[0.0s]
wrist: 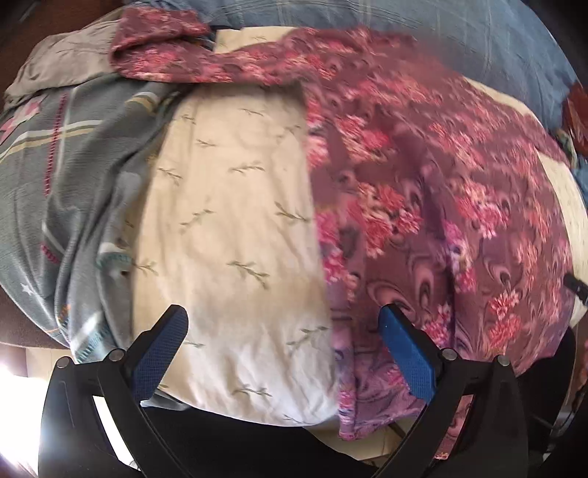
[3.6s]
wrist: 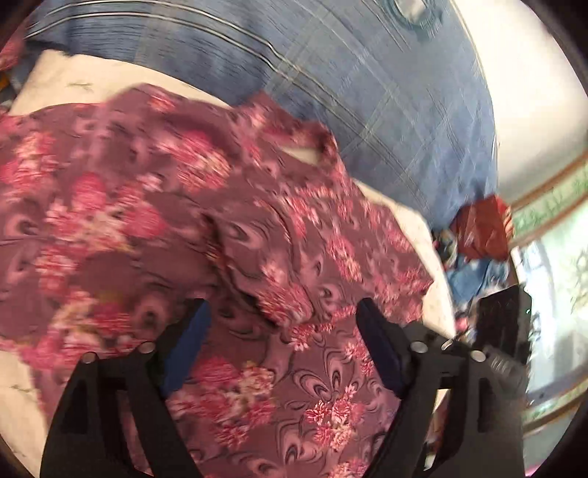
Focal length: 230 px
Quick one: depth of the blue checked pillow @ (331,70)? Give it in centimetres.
18.2 cm.
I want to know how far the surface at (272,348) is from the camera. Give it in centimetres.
13.3 cm.
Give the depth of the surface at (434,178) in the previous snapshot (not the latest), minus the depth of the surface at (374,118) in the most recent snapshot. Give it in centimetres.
-9.9 cm.
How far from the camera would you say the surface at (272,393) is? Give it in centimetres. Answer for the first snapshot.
11.6 cm.
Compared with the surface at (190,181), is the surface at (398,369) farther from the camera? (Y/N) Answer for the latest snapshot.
N.
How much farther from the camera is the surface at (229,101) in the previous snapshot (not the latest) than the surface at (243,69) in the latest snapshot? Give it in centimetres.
4.3 cm.
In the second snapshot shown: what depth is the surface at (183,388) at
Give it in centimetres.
8.7 cm.
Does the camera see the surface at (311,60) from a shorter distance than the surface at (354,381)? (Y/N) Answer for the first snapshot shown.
N.
